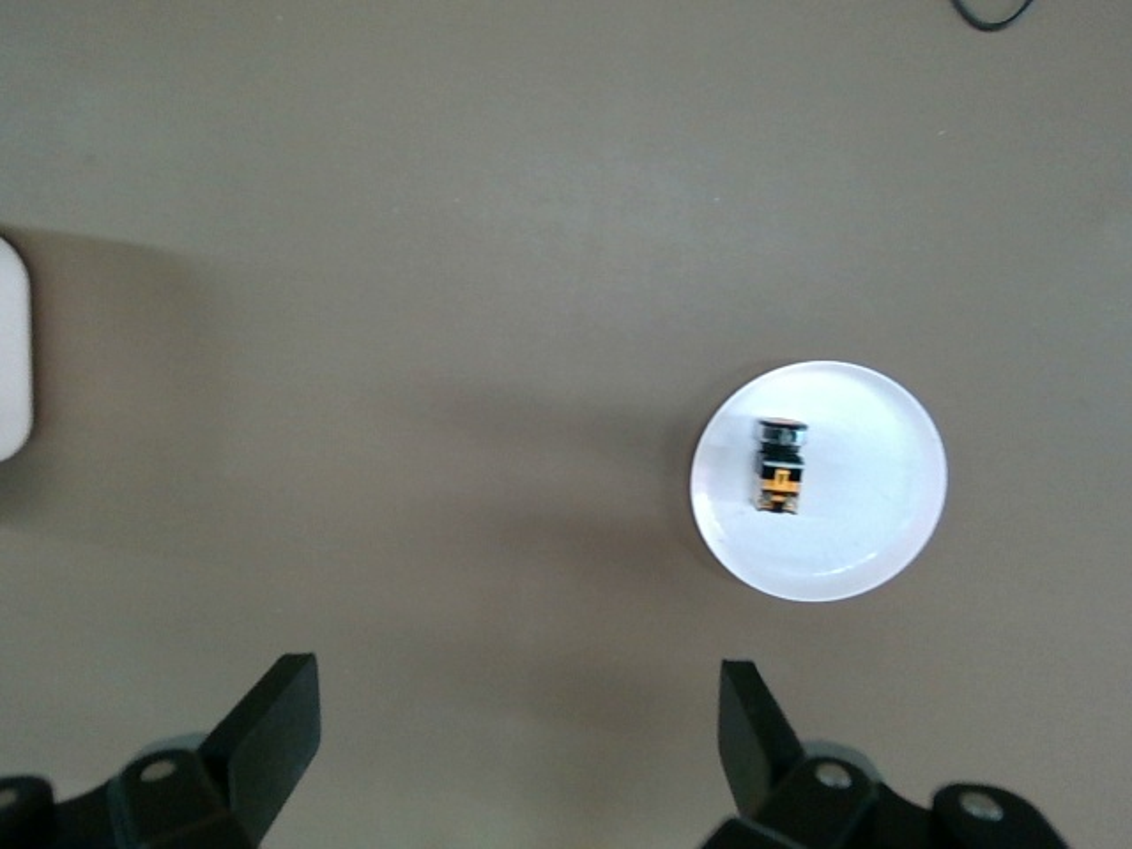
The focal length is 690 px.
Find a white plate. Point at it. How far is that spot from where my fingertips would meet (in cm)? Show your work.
Where the fingertips would meet: pixel (525, 676), depth ~ 16.4 cm
White plate: pixel (874, 478), depth ~ 51.4 cm
Forward = object depth - fingertip depth = 51.4 - 16.4 = 35.0 cm
Right of the fingertips ~ 24.0 cm
Down from the fingertips ~ -2.1 cm
Total distance = sqrt(forward**2 + right**2 + down**2) = sqrt(35.0**2 + 24.0**2 + (-2.1)**2) = 42.5 cm
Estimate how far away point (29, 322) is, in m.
0.542
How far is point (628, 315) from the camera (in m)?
0.514
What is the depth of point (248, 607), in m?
0.590
